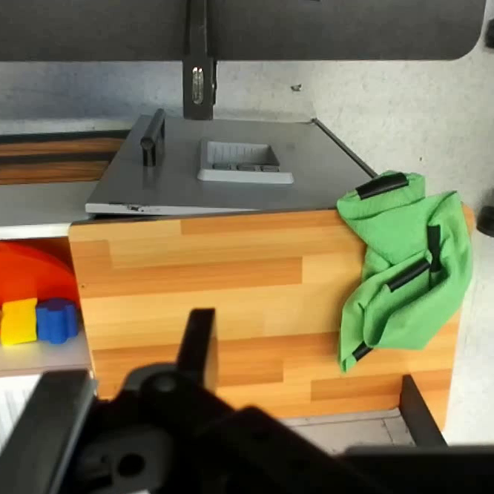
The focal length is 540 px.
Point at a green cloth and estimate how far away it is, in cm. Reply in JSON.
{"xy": [391, 320], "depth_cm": 54.5}
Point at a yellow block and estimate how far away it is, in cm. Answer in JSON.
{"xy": [18, 317], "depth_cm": 61.6}
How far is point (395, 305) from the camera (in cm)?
55.8
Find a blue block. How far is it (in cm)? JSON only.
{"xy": [55, 310], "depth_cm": 61.4}
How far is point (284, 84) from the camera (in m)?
1.05
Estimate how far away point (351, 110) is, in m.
1.08
